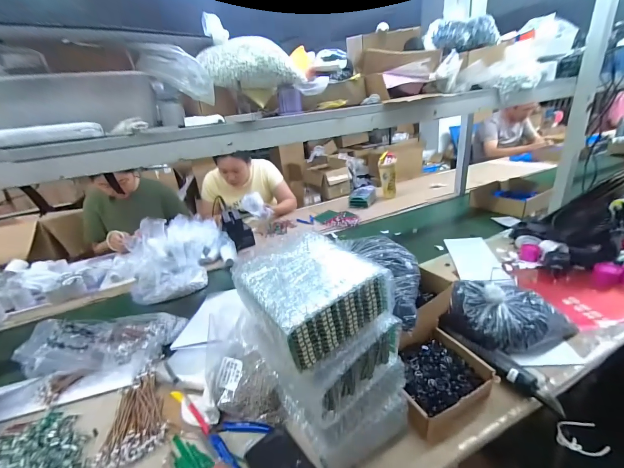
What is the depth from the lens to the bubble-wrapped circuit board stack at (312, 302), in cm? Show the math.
Edge pixels: (278, 349), (388, 270)
True span parallel to the image plane ≈ 17.6 cm
Apparent span = √((388 − 278)² + (349 − 270)²) = 135 px
Focal length ≈ 280 px
Distance = focal length × true span ÷ apparent span = 280 × 17.6 ÷ 135 = 36.5 cm
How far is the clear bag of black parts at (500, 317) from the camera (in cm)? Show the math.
Edge pixels: (453, 286), (574, 335)
True span parallel to the image plane ≈ 27.6 cm
Apparent span = √((574 − 453)² + (335 − 286)²) = 131 px
Distance = focal length × true span ÷ apparent span = 280 × 27.6 ÷ 131 = 59.0 cm
